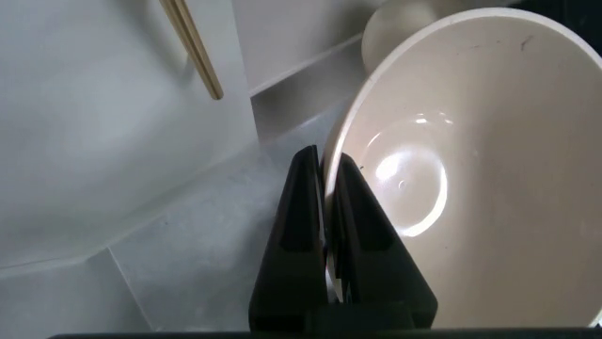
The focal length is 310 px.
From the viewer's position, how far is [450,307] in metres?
0.153

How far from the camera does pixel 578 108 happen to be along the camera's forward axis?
0.135 meters

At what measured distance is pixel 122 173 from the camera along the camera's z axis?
356 mm

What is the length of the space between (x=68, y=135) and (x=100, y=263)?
0.549 meters

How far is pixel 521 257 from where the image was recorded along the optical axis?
0.507 ft

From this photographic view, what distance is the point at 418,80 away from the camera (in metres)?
0.140

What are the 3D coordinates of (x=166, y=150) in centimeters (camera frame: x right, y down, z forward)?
(-16.0, -2.8, 36.7)

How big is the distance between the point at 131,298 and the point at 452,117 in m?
0.786

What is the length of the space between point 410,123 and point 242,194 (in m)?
0.636

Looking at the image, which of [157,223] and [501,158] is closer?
[501,158]

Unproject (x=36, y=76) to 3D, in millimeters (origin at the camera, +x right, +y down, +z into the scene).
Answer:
(-144, -53, 166)

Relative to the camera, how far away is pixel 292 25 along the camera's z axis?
43.0cm

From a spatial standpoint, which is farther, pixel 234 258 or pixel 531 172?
pixel 234 258

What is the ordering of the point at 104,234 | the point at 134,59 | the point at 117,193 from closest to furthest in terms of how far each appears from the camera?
the point at 134,59 → the point at 117,193 → the point at 104,234

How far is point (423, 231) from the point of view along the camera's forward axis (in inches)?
6.63

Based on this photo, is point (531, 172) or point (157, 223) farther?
point (157, 223)

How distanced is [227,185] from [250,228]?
0.121 metres

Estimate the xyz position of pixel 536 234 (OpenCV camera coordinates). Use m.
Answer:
(0.119, 0.030, 0.154)

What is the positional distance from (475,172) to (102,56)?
0.222 m

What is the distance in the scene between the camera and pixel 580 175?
14.3 cm

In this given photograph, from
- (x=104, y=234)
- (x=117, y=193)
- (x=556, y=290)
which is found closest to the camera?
(x=556, y=290)

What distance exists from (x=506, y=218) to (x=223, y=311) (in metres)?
0.723

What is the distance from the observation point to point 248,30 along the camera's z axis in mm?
420
